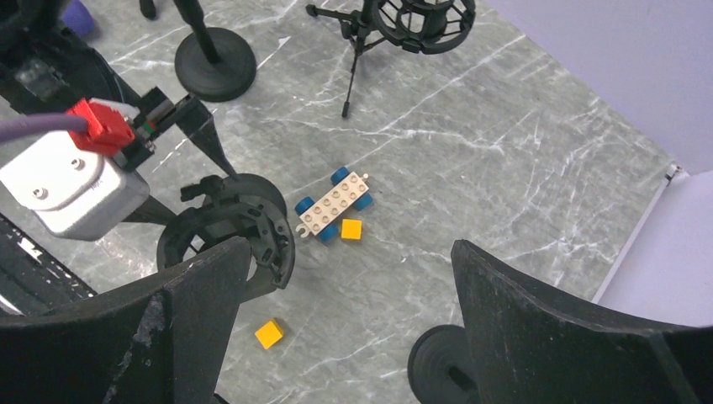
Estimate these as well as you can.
Point [620, 291] lies at roughly 54.9 cm from the camera.
Point [324, 120] appears at a camera distance of 53.1 cm.
The z-distance from the camera to point [603, 94] is 60.1 cm.
Point [599, 48] appears at a camera distance of 54.8 cm.
Looking through the camera, point [327, 194] is about 48.5 cm away.
Point [391, 177] sits 53.0 cm from the camera.
Taking depth into account, point [391, 177] and point [620, 291] are 39.0 cm apart.
